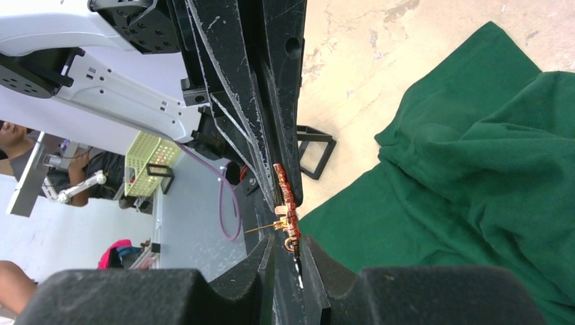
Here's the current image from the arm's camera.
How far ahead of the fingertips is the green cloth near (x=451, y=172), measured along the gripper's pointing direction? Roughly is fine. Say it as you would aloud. Eight centimetres.
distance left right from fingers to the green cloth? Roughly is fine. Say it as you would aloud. Right by thirteen centimetres.
